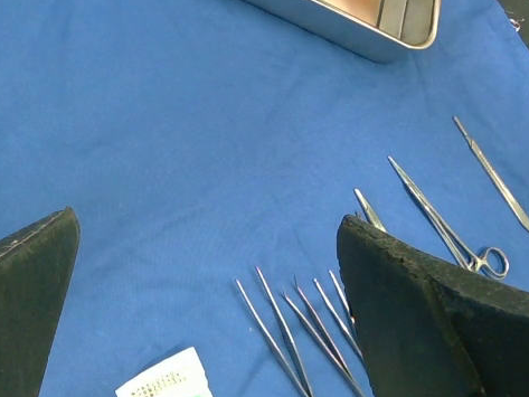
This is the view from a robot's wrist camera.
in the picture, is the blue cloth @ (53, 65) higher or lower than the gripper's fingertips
The blue cloth @ (53, 65) is higher in the picture.
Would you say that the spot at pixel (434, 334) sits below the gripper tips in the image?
Yes.
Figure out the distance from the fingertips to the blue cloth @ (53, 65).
From the fingertips, the distance to the blue cloth @ (53, 65) comes to 24.0 centimeters.
